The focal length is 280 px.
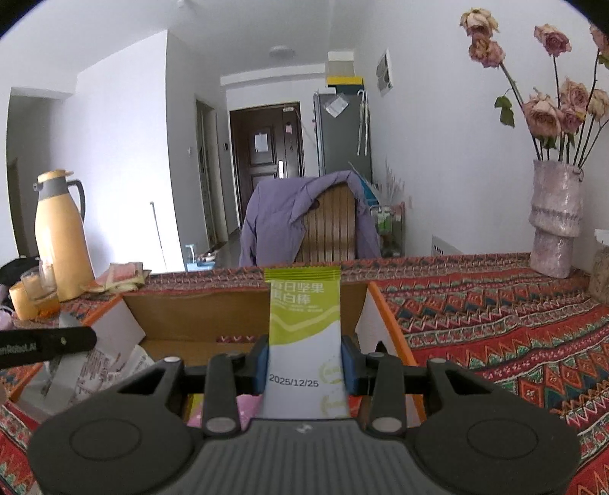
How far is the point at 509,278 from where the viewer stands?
0.444 meters

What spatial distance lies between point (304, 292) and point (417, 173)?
167.2 centimetres

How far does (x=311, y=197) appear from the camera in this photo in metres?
1.102

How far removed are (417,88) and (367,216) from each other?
0.932 meters

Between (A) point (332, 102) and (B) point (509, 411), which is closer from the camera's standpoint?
(B) point (509, 411)

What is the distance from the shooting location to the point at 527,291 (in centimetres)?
38.8

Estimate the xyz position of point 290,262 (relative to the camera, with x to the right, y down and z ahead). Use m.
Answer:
(-0.062, -0.052, 1.156)

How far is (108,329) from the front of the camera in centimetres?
28.4

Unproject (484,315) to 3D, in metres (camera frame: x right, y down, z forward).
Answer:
(0.254, 0.057, 0.341)

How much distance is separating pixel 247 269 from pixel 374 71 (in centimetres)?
242.9

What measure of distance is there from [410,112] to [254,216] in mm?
1209

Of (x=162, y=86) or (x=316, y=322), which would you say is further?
(x=162, y=86)

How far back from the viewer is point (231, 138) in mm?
4258

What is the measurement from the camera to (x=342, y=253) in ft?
3.748

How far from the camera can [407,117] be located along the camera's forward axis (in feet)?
5.009

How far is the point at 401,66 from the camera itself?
1403 mm

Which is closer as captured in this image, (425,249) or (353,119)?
(425,249)

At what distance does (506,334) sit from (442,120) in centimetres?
120.5

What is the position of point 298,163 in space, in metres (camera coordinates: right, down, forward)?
(-0.105, -1.842, 4.425)

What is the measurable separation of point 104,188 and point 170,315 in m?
3.019

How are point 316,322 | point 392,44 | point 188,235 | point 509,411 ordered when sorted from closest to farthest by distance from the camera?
point 509,411, point 316,322, point 392,44, point 188,235

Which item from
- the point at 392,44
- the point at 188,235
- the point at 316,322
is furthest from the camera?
the point at 188,235

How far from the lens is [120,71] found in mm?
1931
